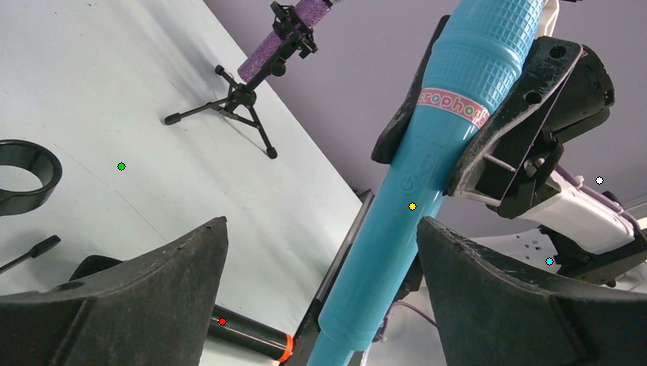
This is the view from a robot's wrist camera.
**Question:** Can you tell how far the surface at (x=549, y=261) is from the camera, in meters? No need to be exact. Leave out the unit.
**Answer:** 0.45

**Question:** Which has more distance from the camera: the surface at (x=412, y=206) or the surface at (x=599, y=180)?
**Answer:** surface at (x=599, y=180)

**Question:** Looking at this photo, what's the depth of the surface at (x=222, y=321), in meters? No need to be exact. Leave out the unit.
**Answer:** 0.34

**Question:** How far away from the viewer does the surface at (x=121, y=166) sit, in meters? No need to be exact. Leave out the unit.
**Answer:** 0.38

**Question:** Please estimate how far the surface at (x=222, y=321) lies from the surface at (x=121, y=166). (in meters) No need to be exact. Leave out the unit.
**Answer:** 0.21

